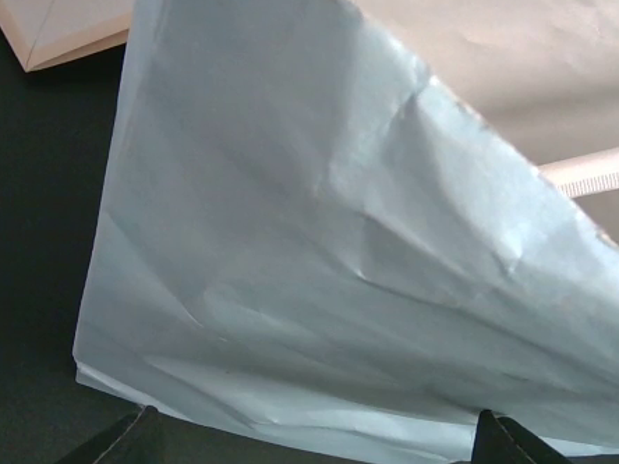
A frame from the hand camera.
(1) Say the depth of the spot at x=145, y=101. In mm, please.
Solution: About 63 millimetres.
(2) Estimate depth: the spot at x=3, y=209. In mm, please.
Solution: About 286 millimetres.
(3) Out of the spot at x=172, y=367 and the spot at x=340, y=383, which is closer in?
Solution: The spot at x=340, y=383.
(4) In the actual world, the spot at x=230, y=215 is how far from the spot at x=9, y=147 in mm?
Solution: About 282 millimetres.
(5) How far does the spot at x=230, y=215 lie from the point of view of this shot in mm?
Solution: About 70 millimetres.
